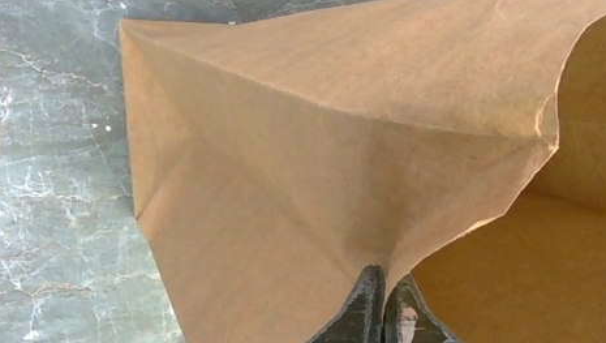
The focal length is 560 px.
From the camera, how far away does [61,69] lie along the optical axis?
0.349 metres

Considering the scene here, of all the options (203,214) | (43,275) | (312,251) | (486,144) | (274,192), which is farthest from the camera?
(43,275)

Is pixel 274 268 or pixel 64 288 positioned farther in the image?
pixel 64 288

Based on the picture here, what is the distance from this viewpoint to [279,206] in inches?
7.86

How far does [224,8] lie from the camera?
0.377m

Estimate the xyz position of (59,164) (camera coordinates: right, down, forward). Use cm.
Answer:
(-13.9, -0.3, 35.4)

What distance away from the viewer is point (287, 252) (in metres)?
0.192

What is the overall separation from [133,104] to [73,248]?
3.80 inches

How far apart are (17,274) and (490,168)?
31.9cm

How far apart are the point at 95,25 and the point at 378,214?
10.53 inches

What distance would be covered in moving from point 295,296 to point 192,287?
8.6 centimetres

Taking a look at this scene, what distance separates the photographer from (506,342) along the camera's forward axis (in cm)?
21.2

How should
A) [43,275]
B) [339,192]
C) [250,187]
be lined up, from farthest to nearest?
1. [43,275]
2. [250,187]
3. [339,192]

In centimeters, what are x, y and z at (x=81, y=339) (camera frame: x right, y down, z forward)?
(-13.6, 10.5, 36.8)

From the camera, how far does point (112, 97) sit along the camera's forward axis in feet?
1.182

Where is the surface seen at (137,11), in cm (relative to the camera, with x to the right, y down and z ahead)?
(-9.6, -9.4, 35.9)

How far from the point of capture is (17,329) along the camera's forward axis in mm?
355

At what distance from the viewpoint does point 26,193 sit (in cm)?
34.9

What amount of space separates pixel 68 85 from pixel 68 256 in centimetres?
10.1

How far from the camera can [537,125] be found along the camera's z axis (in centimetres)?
10.4

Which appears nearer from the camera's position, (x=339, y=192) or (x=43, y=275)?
(x=339, y=192)

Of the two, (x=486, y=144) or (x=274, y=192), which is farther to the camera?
(x=274, y=192)

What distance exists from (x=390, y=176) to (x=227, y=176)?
0.404 feet
